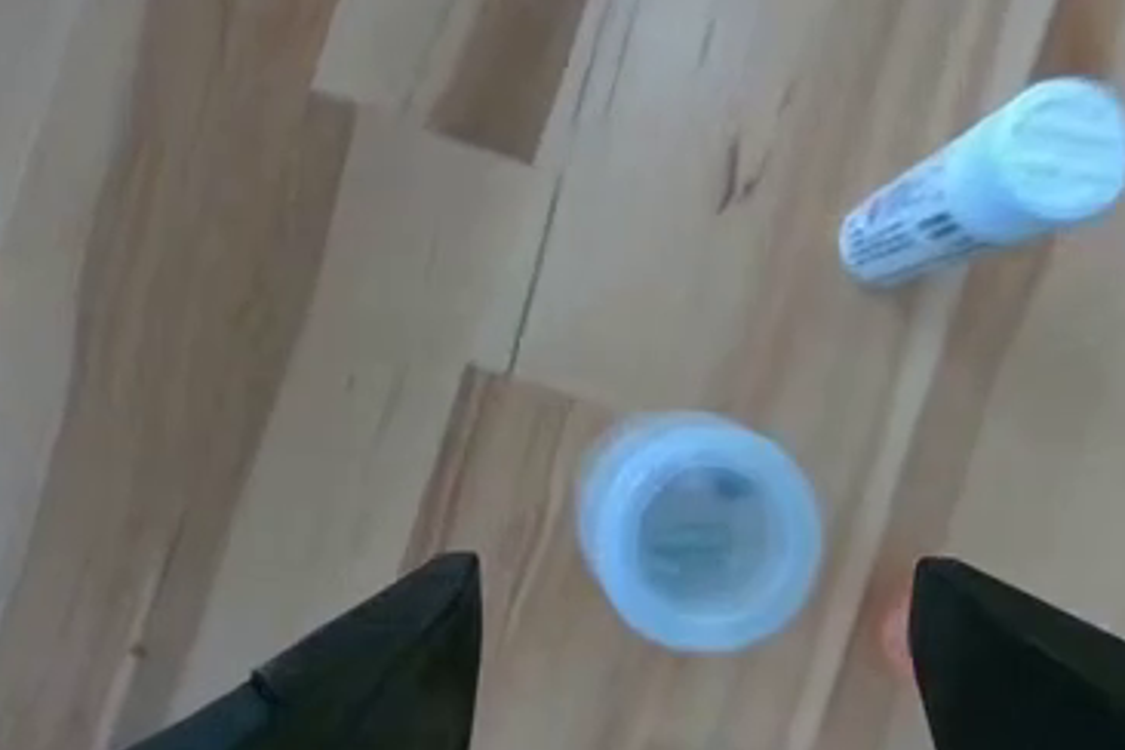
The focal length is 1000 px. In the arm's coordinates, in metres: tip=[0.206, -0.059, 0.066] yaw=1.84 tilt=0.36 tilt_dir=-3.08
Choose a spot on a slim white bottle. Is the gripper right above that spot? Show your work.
Slim white bottle: pixel (985, 179)
Spot straight below the gripper: (645, 529)
Error right in the image: about 0.038 m
Error up in the image: about 0.052 m
Image right, in the arm's axes = (cos(yaw), sin(yaw)) = (cos(1.84), sin(1.84)) = (-0.266, 0.964)
Image up, in the arm's axes = (-sin(yaw), cos(yaw)) = (-0.964, -0.266)
Move = error right * image right + error up * image up = 0.038 * (-0.266, 0.964) + 0.052 * (-0.964, -0.266) = (-0.060, 0.023) m
Goal = tip + move = (0.206, -0.059) + (-0.060, 0.023) = (0.146, -0.036) m
Length of the move = sqrt((-0.060)^2 + 0.023^2) = 0.064 m
Lined up (within 0.02 m)? 0.064 >= 0.02, so no
